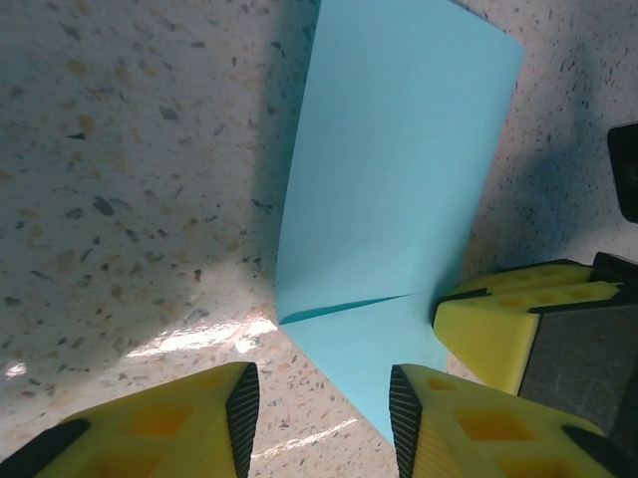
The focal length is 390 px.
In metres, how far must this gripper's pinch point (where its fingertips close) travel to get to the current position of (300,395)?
0.052

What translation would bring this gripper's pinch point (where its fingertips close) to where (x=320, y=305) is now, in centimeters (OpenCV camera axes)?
(-0.1, -1.1, 4.0)

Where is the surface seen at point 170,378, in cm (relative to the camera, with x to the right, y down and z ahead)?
(-4.2, 4.0, 11.0)

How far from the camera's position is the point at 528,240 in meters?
0.198

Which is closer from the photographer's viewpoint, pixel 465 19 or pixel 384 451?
pixel 465 19

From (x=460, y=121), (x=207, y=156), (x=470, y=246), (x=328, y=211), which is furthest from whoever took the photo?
(x=470, y=246)

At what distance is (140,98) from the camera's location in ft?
0.288

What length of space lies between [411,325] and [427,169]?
64 mm

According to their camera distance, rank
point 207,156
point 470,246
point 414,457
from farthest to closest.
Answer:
point 470,246 → point 207,156 → point 414,457

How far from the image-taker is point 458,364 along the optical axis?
19.2cm

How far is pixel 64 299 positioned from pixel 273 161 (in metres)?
0.062

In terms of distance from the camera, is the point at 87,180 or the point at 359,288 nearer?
the point at 87,180

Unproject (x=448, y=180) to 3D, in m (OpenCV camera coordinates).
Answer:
(0.050, -0.023, 0.151)

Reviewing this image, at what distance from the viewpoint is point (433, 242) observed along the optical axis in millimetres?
156

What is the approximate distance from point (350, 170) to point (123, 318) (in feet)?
0.257

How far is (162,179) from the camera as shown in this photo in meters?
0.095

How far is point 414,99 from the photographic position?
13.2 cm

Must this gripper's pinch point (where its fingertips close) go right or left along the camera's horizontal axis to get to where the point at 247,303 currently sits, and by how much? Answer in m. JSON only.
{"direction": "left", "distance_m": 0.023}

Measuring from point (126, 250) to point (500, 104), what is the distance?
0.487 ft

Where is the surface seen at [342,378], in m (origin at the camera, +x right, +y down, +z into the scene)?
(0.009, 0.054, 0.149)

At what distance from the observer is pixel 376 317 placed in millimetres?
149

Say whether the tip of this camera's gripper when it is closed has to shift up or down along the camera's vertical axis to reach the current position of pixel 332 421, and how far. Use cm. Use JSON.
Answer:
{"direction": "down", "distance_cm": 3.8}

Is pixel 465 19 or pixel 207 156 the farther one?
pixel 465 19

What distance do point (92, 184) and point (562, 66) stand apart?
0.645ft

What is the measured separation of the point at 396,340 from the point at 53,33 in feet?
0.474

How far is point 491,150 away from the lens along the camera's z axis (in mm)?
162

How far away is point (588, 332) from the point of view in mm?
125
